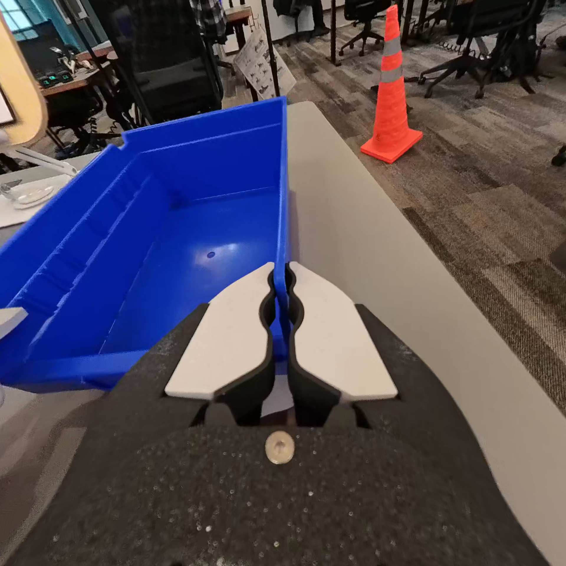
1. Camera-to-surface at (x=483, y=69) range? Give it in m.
2.10 metres
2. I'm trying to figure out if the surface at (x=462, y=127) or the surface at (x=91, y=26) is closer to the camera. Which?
the surface at (x=462, y=127)
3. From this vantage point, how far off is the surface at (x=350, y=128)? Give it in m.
2.04 metres
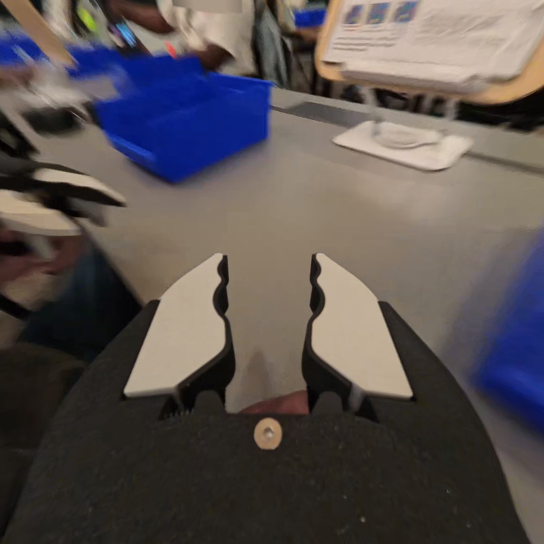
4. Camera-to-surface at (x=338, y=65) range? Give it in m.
0.41 metres
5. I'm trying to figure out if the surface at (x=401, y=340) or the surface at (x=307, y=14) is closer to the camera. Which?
the surface at (x=401, y=340)
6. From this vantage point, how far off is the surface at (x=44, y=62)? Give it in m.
1.30 metres
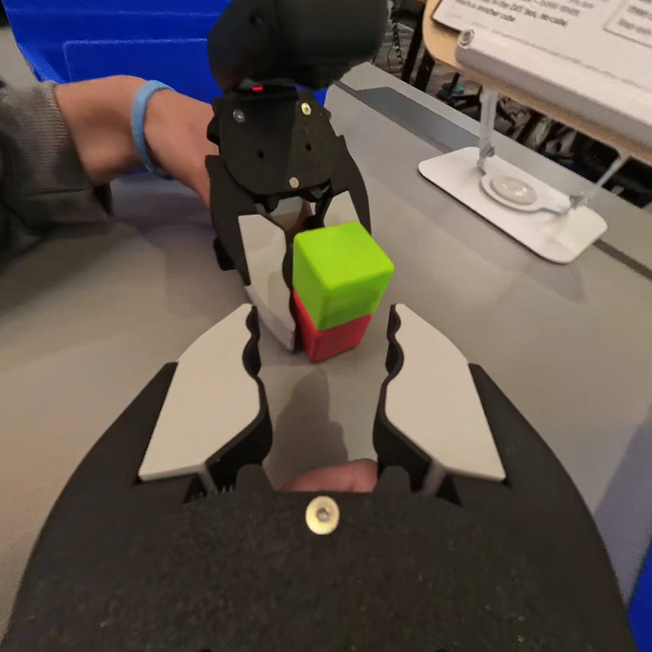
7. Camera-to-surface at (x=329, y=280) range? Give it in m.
0.13 metres
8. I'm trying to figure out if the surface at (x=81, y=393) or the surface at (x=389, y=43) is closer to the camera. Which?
the surface at (x=81, y=393)
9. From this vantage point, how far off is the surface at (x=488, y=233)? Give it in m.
0.32 metres
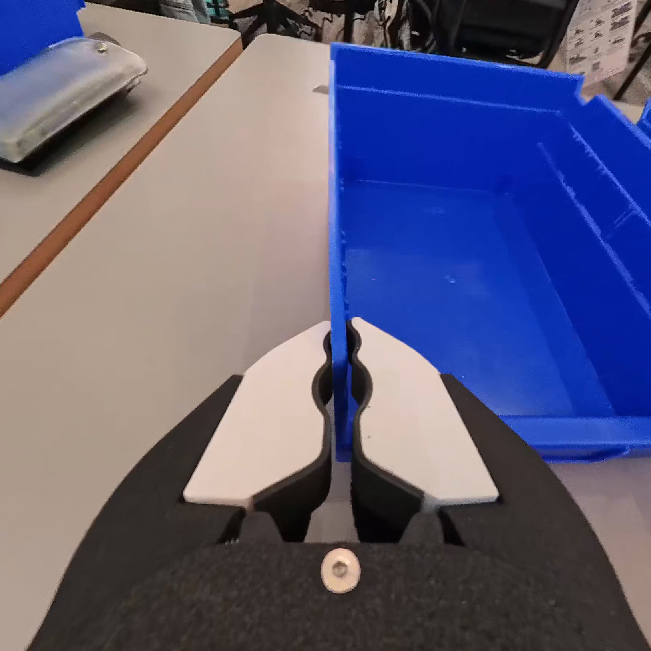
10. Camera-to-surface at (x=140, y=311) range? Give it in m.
0.23 metres
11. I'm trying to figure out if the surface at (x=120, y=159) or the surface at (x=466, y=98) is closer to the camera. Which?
the surface at (x=466, y=98)
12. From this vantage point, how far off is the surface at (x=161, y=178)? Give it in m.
0.32 metres
